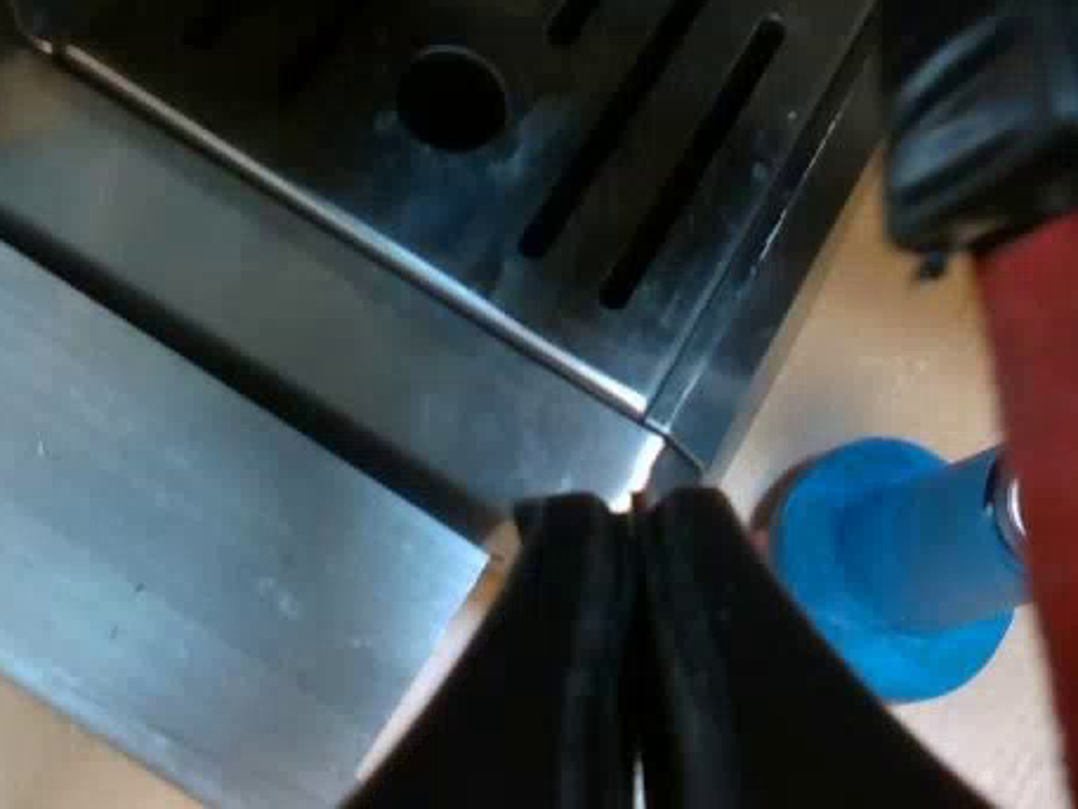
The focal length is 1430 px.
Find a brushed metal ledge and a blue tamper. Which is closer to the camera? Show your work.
Brushed metal ledge: at (86, 479), depth ≈ 20.9 cm
Blue tamper: at (902, 564), depth ≈ 25.3 cm
Compare the depths: 20.9 < 25.3
Answer: brushed metal ledge
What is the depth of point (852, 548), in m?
0.269
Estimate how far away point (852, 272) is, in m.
0.308
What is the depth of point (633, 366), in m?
0.231
